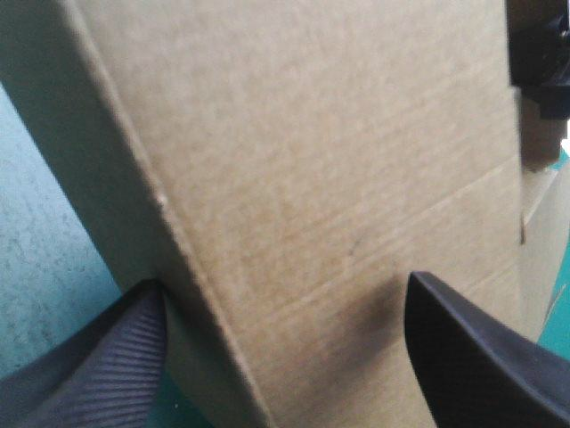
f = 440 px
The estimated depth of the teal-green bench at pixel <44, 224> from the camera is 0.36m.
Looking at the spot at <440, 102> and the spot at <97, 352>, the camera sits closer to the spot at <97, 352>.
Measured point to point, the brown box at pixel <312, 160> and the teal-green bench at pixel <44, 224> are 0.33m apart.
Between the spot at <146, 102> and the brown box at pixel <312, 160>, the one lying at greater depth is the brown box at pixel <312, 160>.
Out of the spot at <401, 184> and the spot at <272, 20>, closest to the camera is the spot at <272, 20>.
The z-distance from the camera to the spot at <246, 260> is 0.10m.
